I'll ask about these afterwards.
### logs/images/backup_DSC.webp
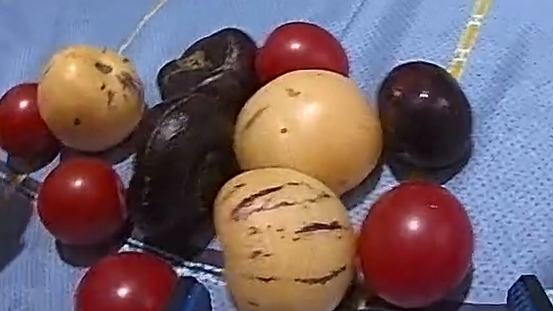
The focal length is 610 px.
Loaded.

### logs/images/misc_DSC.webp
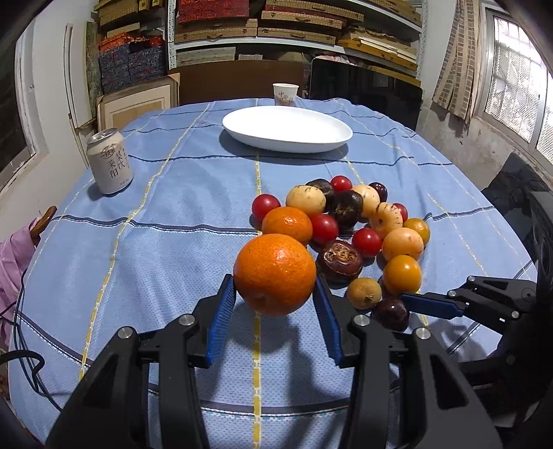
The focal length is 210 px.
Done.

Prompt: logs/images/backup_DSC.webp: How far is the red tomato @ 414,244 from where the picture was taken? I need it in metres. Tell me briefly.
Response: Maybe 0.138m.

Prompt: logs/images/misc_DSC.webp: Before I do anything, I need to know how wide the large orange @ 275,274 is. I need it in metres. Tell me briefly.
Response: 0.042m

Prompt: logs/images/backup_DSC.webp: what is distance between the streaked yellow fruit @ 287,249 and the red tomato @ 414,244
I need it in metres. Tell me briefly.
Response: Looks like 0.029m.

